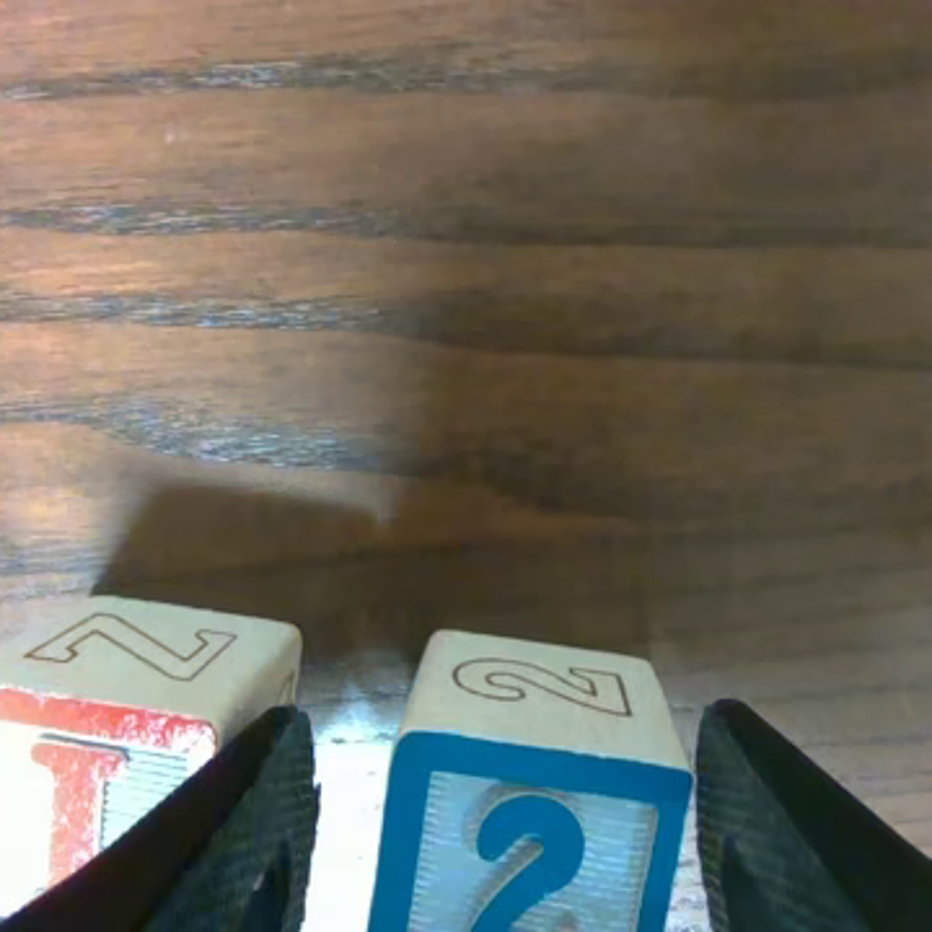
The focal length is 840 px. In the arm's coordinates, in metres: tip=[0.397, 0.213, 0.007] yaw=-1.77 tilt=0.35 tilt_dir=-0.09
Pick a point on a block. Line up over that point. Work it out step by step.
Block: pixel (539, 777)
Where the gripper would land: (492, 770)
Error right in the image ≈ 0.005 m
Error up in the image ≈ 0.005 m
Image right, in the arm's axes = (cos(yaw), sin(yaw)) = (cos(-1.77), sin(-1.77)) = (-0.198, -0.980)
Image up, in the arm's axes = (-sin(yaw), cos(yaw)) = (0.980, -0.198)
Move = error right * image right + error up * image up = 0.005 * (-0.198, -0.980) + 0.005 * (0.980, -0.198) = (0.004, -0.006) m
Goal = tip + move = (0.397, 0.213) + (0.004, -0.006) = (0.401, 0.207) m
Distance to move = sqrt(0.004^2 + (-0.006)^2) = 0.007 m
Lined up before moving (within 0.02 m)? 0.007 < 0.02, so yes
